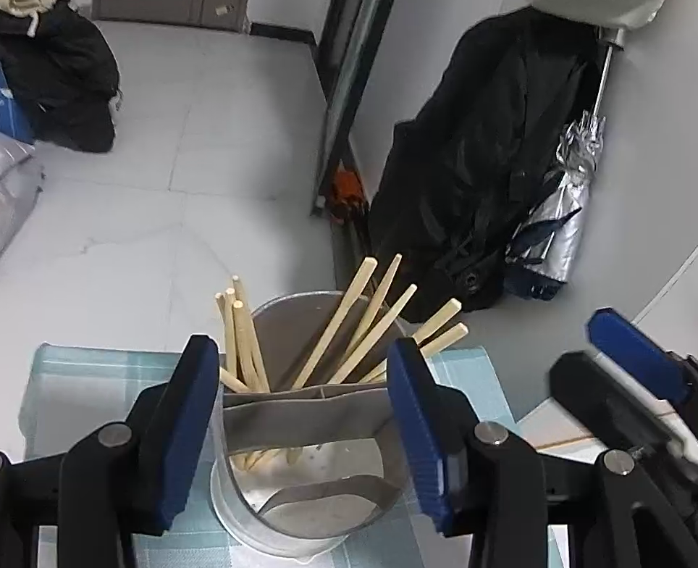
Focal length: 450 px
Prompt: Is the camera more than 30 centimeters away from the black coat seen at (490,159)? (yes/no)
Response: Yes

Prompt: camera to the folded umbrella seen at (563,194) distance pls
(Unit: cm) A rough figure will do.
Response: 45 centimeters or so.

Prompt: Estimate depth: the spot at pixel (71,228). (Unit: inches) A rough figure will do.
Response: About 37 inches from the camera.

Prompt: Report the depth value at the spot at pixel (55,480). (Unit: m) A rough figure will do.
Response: That's 0.07 meters.

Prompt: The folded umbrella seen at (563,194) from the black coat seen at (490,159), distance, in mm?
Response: Around 93 millimeters, point to point.

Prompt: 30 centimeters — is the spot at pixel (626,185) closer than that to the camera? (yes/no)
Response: No

